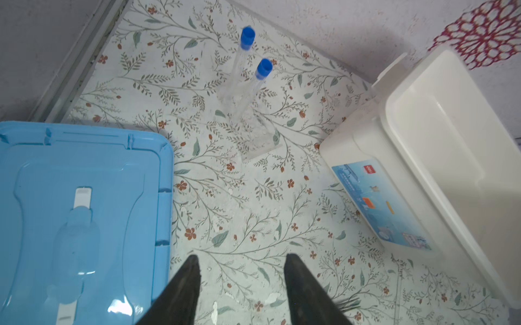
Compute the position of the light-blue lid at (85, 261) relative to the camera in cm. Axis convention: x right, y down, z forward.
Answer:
(-22.0, 13.1, 25.2)
